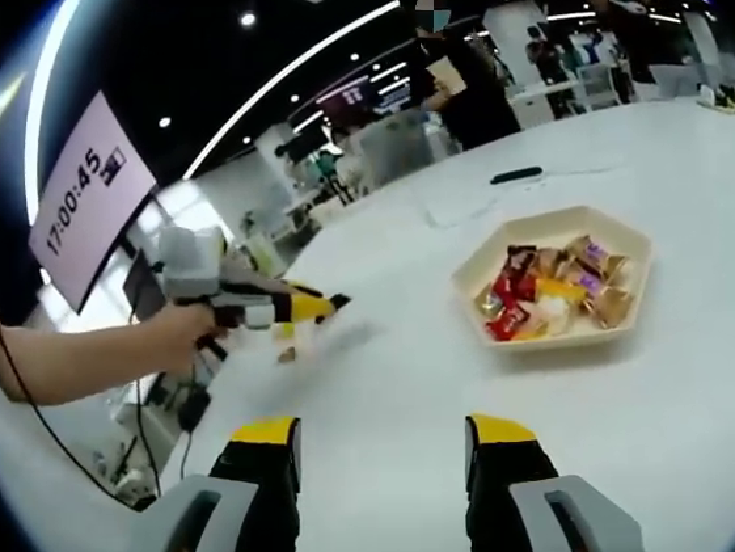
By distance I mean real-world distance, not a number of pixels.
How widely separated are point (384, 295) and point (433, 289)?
0.264ft

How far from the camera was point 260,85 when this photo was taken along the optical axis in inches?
124.86

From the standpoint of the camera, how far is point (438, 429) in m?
0.191

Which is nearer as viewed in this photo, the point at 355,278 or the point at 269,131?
the point at 355,278

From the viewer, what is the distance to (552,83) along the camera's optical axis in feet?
7.522

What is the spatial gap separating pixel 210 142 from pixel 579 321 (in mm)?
5127

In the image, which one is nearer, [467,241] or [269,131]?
[467,241]

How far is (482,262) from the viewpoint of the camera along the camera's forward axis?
0.985 feet

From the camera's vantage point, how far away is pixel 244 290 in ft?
0.921

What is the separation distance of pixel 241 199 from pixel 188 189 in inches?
44.09

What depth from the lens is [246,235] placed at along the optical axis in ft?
12.467

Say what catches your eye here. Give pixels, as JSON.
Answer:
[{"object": "screen", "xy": [84, 201]}]

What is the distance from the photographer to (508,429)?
0.079 metres

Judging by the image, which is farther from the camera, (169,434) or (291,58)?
(291,58)

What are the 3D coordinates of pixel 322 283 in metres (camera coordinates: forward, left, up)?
(0.583, 0.094, -0.016)

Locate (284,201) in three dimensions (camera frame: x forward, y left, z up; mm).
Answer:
(5241, 1654, 1497)

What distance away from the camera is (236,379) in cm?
45.4

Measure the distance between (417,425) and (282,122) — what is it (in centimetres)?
600.5
